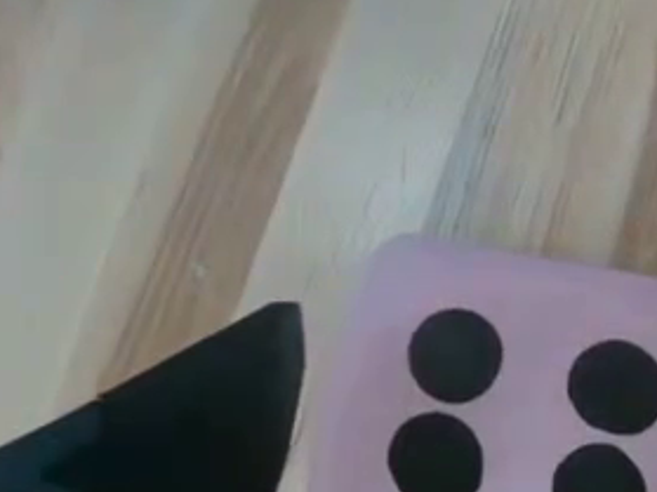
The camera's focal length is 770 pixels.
which is nearer, the spot at pixel (326,170) or the pink die near (535,439)
The pink die near (535,439).
which is nearer, the spot at pixel (634,356) or the spot at pixel (488,38)
The spot at pixel (634,356).
which is nearer, the spot at pixel (641,55) or the spot at pixel (191,147)
The spot at pixel (641,55).
Give the depth of the spot at pixel (490,88) relative to the camera. Answer in centimetres.
21.5 centimeters.
At what distance from the camera does the spot at pixel (203,274) appear (centimetres)?
23.8 centimeters.
Please determine how far apart the spot at pixel (634,356) and the spot at pixel (488,38) are. Answer in centimetres.
11.9 centimeters.
